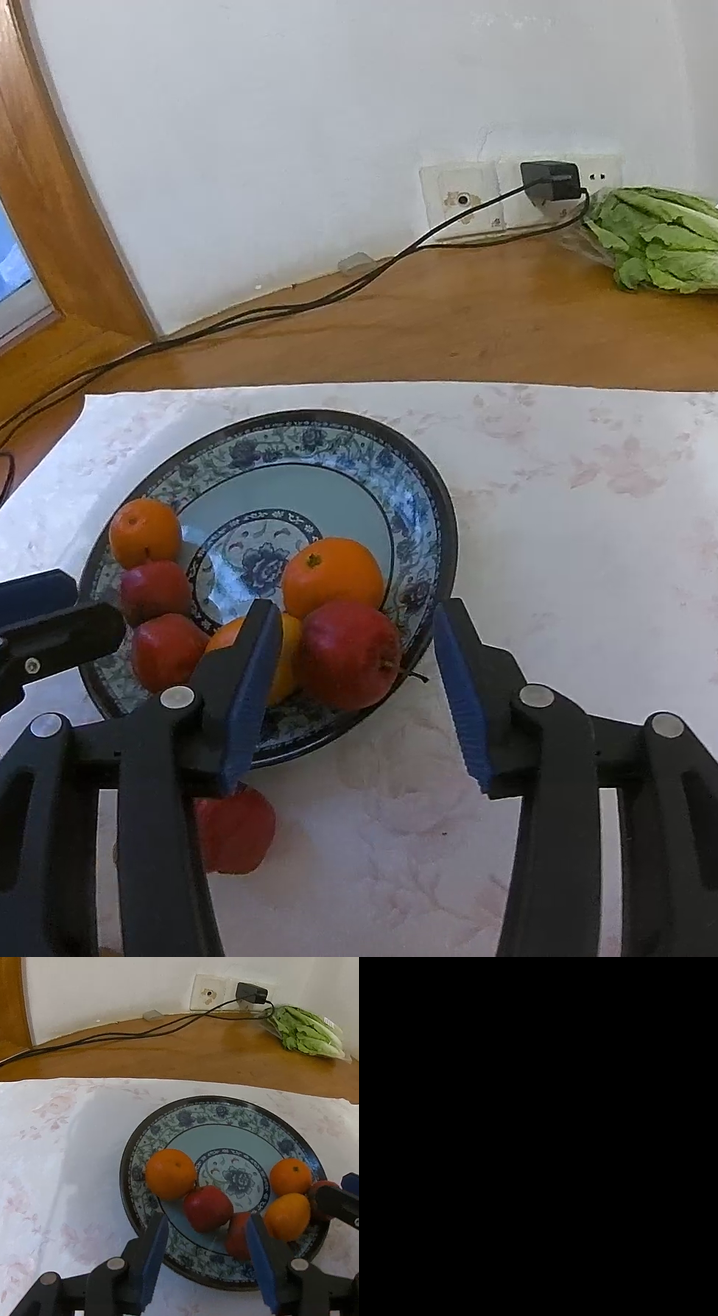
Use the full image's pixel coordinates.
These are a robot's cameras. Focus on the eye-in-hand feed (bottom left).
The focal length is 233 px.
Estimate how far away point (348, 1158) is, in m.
0.25
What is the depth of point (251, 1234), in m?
0.11
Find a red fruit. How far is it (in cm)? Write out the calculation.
Pixel: (208, 1208)
Edges: (187, 1220), (227, 1197)
Size in pixels = sqrt((227 - 187)^2 + (1220 - 1197)^2) = 46 px
Actual size ≈ 3.0 cm
Distance = focal length * actual size / size in pixels = 233 * 3.0 / 46 = 15.2 cm
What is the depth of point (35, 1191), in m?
0.15
